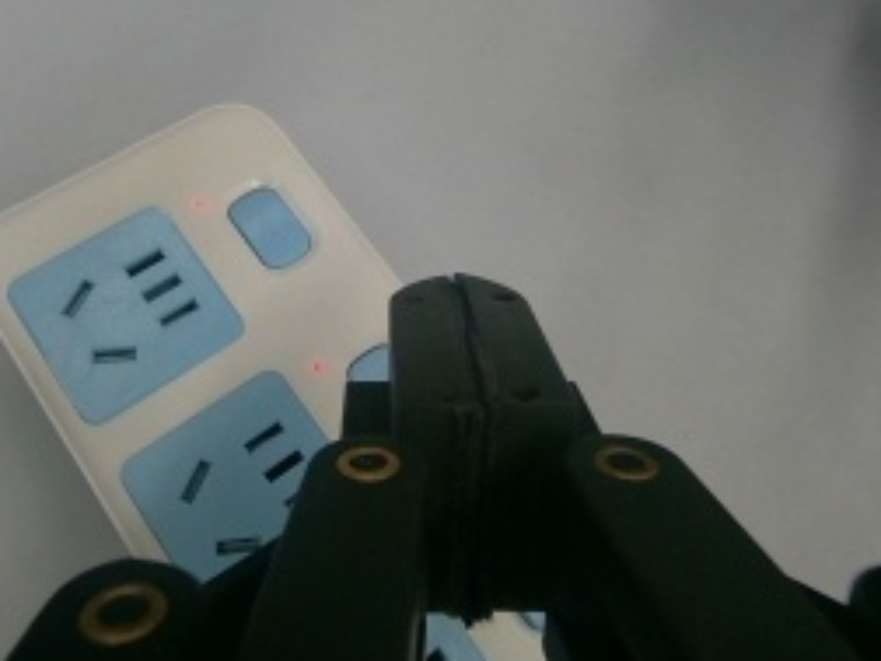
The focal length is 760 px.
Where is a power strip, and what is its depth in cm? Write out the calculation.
Location: (43, 246)
Endpoints: (54, 426), (366, 239)
Span in the image = √((366 − 54)² + (426 − 239)²) = 364 px
Real span ≈ 6.9 cm
Depth = focal length × real span ÷ span in the image = 760 × 6.9 ÷ 364 = 14.4 cm
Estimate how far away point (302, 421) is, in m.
0.142
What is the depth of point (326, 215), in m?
0.159
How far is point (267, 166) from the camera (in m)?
0.162
